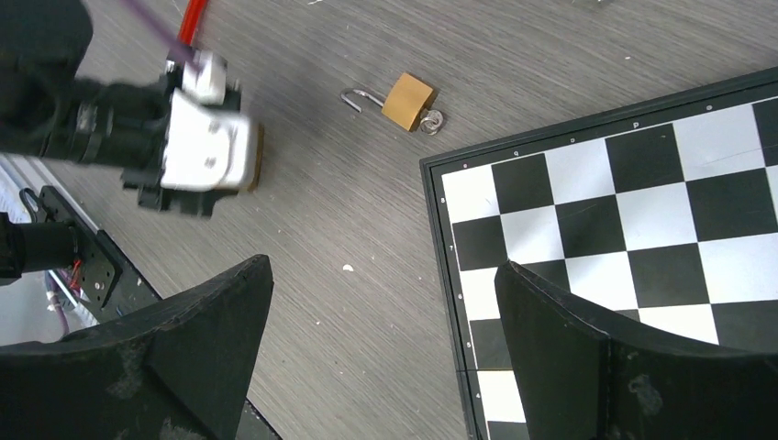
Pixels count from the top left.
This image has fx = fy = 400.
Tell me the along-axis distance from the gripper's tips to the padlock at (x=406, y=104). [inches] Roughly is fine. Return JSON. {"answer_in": 7}
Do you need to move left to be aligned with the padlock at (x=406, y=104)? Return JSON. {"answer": false}
